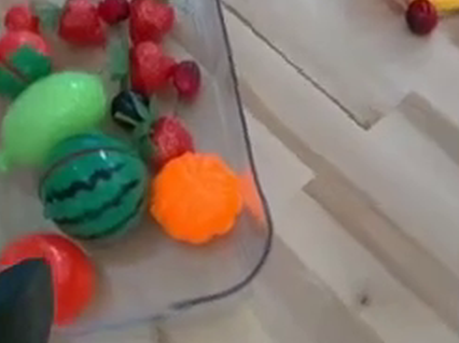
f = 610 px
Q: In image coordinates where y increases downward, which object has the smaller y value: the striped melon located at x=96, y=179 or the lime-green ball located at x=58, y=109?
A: the lime-green ball
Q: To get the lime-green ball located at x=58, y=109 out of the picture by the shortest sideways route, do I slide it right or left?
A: left
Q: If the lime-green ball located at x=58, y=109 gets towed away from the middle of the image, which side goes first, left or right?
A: left
